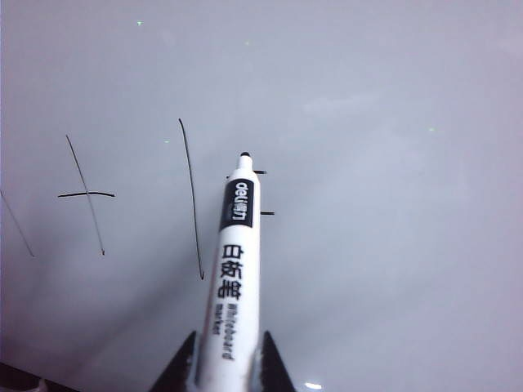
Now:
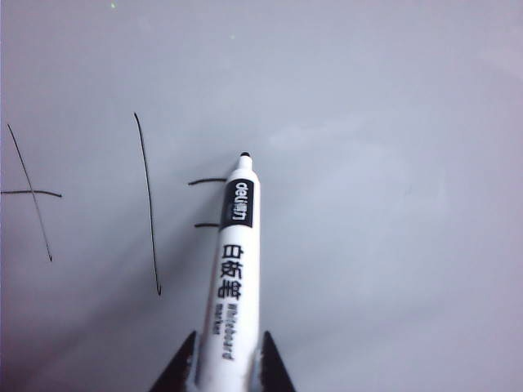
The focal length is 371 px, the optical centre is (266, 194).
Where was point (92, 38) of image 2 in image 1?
[141, 58]
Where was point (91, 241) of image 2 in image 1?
[141, 234]
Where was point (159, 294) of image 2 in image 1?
[202, 279]
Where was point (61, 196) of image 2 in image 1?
[114, 196]
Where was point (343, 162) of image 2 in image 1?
[362, 152]
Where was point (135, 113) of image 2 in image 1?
[179, 119]
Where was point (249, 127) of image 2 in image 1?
[279, 127]
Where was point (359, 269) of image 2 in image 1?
[379, 245]
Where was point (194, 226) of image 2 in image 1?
hidden
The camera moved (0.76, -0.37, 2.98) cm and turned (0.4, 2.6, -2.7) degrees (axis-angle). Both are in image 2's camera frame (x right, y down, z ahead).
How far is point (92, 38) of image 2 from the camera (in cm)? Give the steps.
In image 1: (141, 58)
Lens distortion: small
Corrected for the turn = (141, 58) rotated by (-0.4, -2.6, 2.7) degrees = (129, 53)
Shift in x = 129 - 92 = 37 px
Pixels from centre = 129 - 266 = -137 px
Depth = (focal length * move right - pixels from centre * move ahead) / shift = (371 * 0.76 - (-137) * 2.98) / 37 = (281.96 - (-408.26)) / 37 = 690.22 / 37 = 18.7 cm
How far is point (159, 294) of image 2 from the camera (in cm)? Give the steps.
In image 1: (202, 279)
Lens distortion: small
Corrected for the turn = (202, 279) rotated by (-0.4, -2.6, 2.7) degrees = (180, 279)
Shift in x = 180 - 159 = 21 px
Pixels from centre = 180 - 266 = -86 px
Depth = (focal length * move right - pixels from centre * move ahead) / shift = (371 * 0.76 - (-86) * 2.98) / 21 = (281.96 - (-256.28)) / 21 = 538.24 / 21 = 25.6 cm
